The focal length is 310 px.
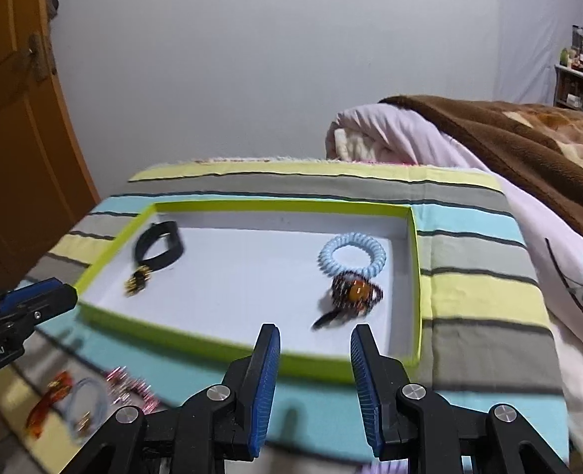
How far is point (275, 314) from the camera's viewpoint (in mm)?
218

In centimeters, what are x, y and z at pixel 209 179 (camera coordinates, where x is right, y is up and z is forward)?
(-11.8, 8.2, 42.4)

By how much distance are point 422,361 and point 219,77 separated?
125.7 cm

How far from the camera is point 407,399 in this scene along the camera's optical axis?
0.227 ft

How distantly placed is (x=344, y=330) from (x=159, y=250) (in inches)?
8.26

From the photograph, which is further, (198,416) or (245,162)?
(245,162)

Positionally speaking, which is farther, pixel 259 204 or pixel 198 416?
pixel 259 204

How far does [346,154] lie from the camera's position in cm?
64.8

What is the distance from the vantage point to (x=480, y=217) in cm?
26.9

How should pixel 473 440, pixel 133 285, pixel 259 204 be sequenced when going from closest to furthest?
pixel 473 440 → pixel 133 285 → pixel 259 204

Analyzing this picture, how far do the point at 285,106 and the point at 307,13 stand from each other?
0.432m

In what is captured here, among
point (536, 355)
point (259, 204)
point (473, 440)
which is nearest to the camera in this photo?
point (473, 440)

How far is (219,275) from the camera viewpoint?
259mm

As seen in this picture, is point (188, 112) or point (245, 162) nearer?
point (245, 162)

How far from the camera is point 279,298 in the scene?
0.754 ft

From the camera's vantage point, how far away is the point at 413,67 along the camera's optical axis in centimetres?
121.7

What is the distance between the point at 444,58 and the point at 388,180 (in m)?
1.347

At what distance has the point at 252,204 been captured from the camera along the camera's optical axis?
29.5cm

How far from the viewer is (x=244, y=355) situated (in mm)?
170

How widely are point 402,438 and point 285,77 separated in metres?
1.323

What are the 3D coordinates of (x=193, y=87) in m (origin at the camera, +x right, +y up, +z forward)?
(-0.408, 0.619, 1.114)

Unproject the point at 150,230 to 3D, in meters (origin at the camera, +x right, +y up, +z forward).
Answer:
(-0.153, 0.008, 0.308)

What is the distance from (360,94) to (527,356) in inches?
52.87
